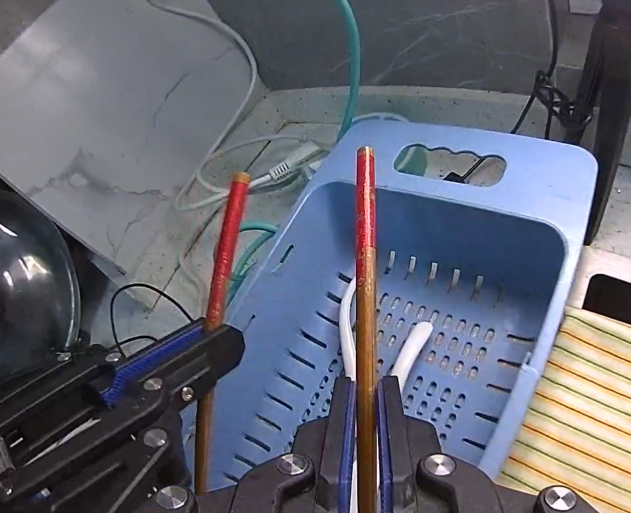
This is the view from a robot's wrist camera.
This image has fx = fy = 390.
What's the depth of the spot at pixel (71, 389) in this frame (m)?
0.120m

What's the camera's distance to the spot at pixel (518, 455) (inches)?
6.4in

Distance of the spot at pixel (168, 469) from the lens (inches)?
3.5in

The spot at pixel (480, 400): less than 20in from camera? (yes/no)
yes

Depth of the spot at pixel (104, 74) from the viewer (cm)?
33.2cm

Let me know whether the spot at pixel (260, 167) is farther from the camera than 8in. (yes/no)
yes

